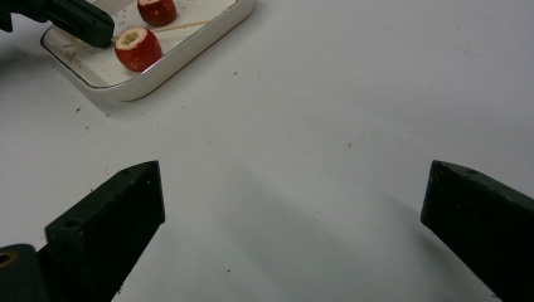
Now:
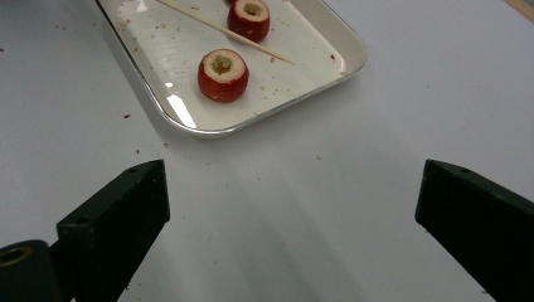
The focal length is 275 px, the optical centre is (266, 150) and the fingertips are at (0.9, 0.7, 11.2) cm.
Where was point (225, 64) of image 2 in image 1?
[133, 37]
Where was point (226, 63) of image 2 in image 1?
[133, 36]
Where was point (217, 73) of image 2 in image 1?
[126, 45]
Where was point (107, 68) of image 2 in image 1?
[59, 86]
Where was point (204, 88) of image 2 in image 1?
[123, 62]
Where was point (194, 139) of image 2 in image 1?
[128, 102]
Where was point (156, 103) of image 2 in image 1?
[83, 82]
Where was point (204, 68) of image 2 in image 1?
[116, 45]
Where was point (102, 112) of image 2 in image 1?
[60, 114]
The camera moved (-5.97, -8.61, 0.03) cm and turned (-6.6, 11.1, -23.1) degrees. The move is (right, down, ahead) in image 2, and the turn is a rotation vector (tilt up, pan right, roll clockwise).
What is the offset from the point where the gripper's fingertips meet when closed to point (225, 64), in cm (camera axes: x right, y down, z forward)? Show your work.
Match in image 1: (133, 37)
Lens distortion: small
Corrected for the turn = (133, 37) rotated by (6.6, -11.1, 23.1) degrees = (124, -81)
Disparity in y = -81 − 64 = -145 px
Pixels from centre = -81 − 150 = -231 px
Depth = (focal length × move down − pixels from centre × move ahead) ÷ disparity = (275 × (-8.61) − (-231) × 0.03) ÷ (-145) = (-2367.75 − (-6.93)) ÷ (-145) = -2360.82 ÷ (-145) = 16.3 cm
Right of the camera = (x − centre x) × depth ÷ focal length = (225 − 266) × 16.3 ÷ 275 = -2.4 cm
Down from the camera = (y − centre y) × depth ÷ focal length = (64 − 150) × 16.3 ÷ 275 = -5.1 cm
Offset = (right, down, depth) − fingertips = (-2.4, -5.1, 16.3) − (0.9, 0.7, 11.2) = (-3.3, -5.8, 5.1) cm
Between the fingers? no
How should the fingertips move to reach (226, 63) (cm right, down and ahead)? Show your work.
Match in image 1: (133, 36)
Lens distortion: small
Corrected for the turn = (133, 36) rotated by (6.6, -11.1, 23.1) degrees = (124, -82)
Disparity in y = -82 − 63 = -145 px
Pixels from centre = -82 − 150 = -232 px
Depth = (focal length × move down − pixels from centre × move ahead) ÷ disparity = (275 × (-8.61) − (-232) × 0.03) ÷ (-145) = (-2367.75 − (-6.96)) ÷ (-145) = -2360.79 ÷ (-145) = 16.3 cm
Right of the camera = (x − centre x) × depth ÷ focal length = (226 − 266) × 16.3 ÷ 275 = -2.4 cm
Down from the camera = (y − centre y) × depth ÷ focal length = (63 − 150) × 16.3 ÷ 275 = -5.2 cm
Offset = (right, down, depth) − fingertips = (-2.4, -5.2, 16.3) − (0.9, 0.7, 11.2) = (-3.3, -5.9, 5.1) cm
Between the fingers? no
